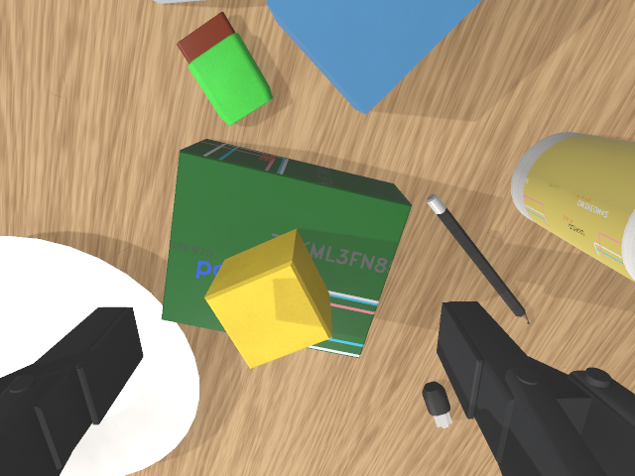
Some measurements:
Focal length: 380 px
[INFO] the pencil at column 476, row 256 along-axis offset from the jaw tips: 0.116m
[INFO] fingertip distance (the plug at column 225, row 69): 0.144m
[INFO] sideways offset of the plug at column 438, row 404 from fingertips: Right 0.096m
[INFO] the block at column 272, row 299/the box at column 269, row 206 closer to jaws: The block
[INFO] closer object to fingertips the spot at column 294, row 161 vs the spot at column 518, row 261: The spot at column 294, row 161
